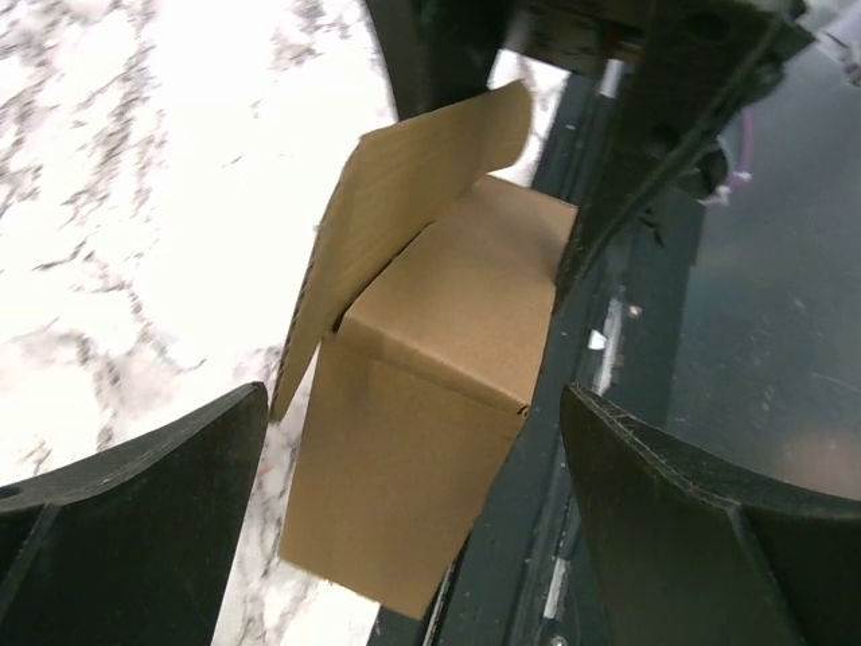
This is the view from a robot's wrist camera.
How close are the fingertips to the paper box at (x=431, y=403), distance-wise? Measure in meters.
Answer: Distance is 0.024 m.
